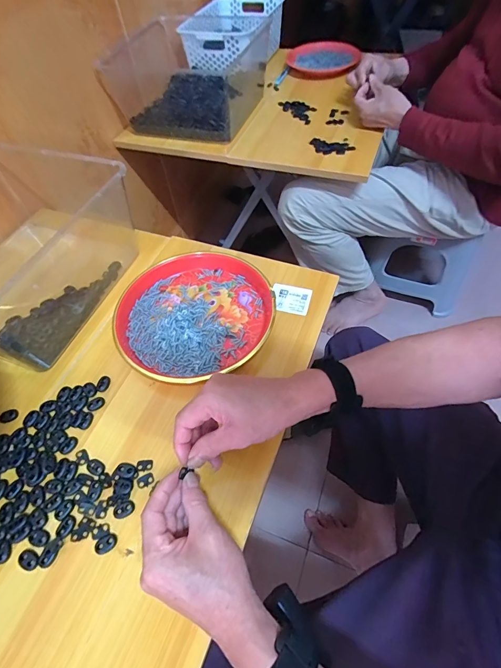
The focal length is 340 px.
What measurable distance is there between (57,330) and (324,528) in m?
0.642

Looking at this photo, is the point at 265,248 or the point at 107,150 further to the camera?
the point at 265,248

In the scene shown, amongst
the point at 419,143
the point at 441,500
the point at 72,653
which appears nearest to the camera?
the point at 72,653

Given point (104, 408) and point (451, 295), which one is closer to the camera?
point (104, 408)

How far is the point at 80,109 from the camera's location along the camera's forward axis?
67.1cm

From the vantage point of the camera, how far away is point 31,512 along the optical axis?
0.360m

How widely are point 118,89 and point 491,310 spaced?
1254 millimetres

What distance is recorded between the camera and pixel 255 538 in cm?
74.6

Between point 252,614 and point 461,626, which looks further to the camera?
point 461,626

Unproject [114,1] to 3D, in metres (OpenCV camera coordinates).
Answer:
(-0.249, -0.607, 0.635)

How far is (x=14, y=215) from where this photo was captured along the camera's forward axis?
23.52 inches

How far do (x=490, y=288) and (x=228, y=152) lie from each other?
960mm

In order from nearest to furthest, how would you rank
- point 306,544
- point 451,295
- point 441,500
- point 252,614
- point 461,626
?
point 252,614, point 461,626, point 441,500, point 306,544, point 451,295

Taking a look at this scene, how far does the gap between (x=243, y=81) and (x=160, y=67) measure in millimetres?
188

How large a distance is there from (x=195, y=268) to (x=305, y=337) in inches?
8.06

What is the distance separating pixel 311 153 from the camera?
2.311 ft

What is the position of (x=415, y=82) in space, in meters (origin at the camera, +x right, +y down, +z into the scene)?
(0.370, -0.564, 0.777)

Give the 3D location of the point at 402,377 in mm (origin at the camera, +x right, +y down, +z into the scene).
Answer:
(151, 43, 340)

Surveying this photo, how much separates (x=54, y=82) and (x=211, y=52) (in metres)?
0.368

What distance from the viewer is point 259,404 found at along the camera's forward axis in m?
0.323

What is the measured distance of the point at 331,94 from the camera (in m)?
0.776

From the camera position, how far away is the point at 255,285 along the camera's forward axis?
514 mm

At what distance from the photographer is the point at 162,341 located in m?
0.460
